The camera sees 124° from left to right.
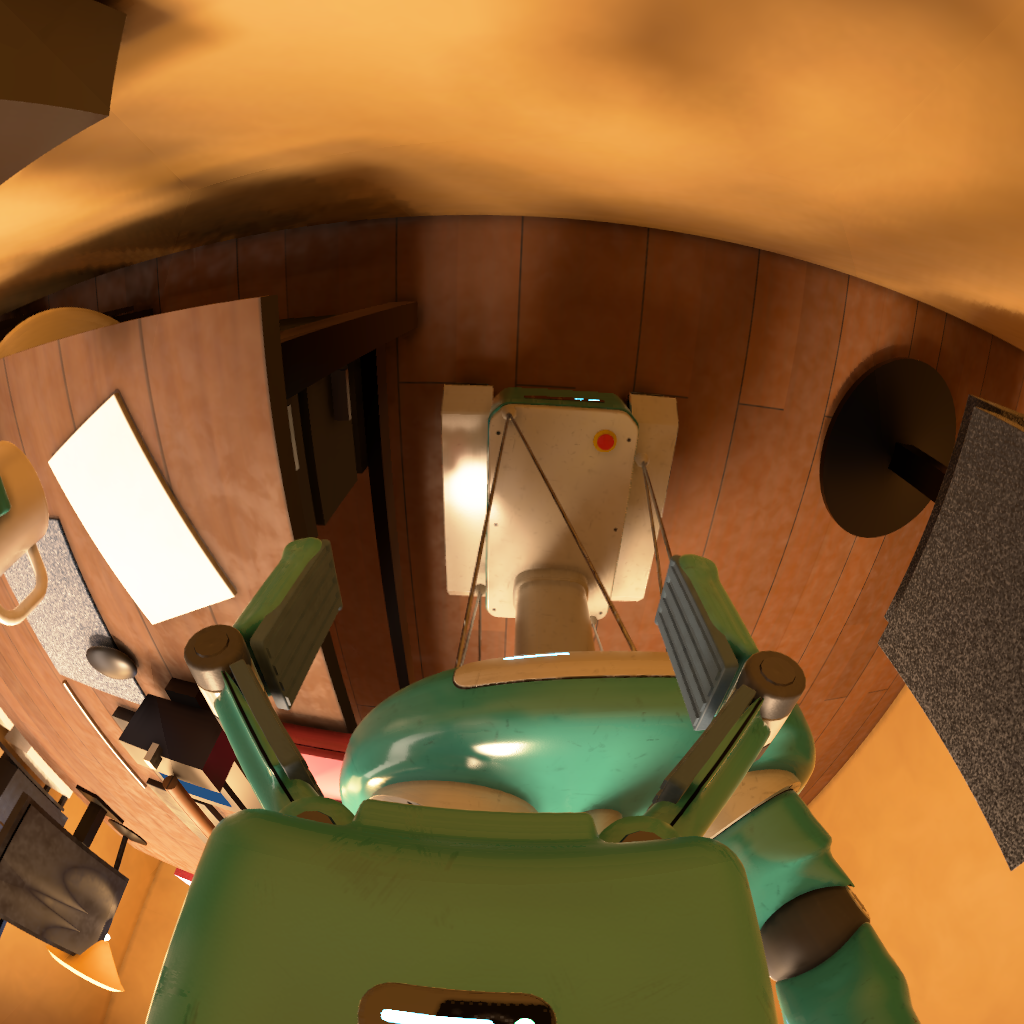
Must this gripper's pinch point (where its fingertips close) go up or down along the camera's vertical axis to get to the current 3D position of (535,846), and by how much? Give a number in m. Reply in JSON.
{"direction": "down", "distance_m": 0.021}

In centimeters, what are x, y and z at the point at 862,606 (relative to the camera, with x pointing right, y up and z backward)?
(129.1, -34.8, -139.2)

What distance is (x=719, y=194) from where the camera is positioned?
1.551 ft

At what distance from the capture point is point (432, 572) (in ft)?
4.383

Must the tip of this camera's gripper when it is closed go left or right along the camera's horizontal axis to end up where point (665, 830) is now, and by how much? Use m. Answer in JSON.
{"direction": "right", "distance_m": 0.027}

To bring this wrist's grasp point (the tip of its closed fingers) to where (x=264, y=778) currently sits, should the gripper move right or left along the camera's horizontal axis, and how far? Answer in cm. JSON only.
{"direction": "left", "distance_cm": 4.0}

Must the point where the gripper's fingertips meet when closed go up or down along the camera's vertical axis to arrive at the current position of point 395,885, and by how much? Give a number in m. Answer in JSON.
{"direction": "down", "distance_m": 0.021}

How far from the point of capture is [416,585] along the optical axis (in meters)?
1.360

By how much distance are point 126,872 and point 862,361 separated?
5926 mm

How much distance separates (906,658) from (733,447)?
68.1 cm

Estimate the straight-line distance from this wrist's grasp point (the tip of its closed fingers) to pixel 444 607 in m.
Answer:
1.305

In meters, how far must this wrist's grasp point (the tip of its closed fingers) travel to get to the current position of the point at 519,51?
0.283

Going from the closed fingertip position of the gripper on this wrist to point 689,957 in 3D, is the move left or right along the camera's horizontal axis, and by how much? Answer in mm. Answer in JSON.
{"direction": "right", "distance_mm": 23}

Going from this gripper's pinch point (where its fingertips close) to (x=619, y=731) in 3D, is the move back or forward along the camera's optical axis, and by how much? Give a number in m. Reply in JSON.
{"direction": "forward", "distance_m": 0.193}

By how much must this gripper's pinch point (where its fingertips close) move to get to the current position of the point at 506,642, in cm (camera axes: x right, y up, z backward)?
(-1.3, -39.2, -132.4)

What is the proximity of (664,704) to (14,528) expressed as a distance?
0.499 m

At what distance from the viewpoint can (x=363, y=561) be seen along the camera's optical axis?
4.348ft

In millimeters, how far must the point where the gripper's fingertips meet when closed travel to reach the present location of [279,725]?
75

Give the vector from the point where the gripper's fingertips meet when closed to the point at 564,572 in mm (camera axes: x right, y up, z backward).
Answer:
(121, -114, -911)

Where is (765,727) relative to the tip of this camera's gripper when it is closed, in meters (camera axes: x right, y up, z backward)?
(0.057, -0.025, 0.052)
